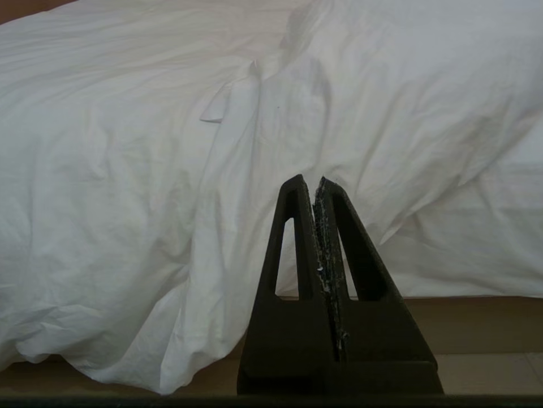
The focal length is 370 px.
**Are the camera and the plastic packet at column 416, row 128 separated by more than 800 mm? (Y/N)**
I can't answer that: there isn't a plastic packet in the photo.

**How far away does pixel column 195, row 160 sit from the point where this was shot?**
461 mm

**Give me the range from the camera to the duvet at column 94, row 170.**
473 mm

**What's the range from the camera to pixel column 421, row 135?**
388 mm

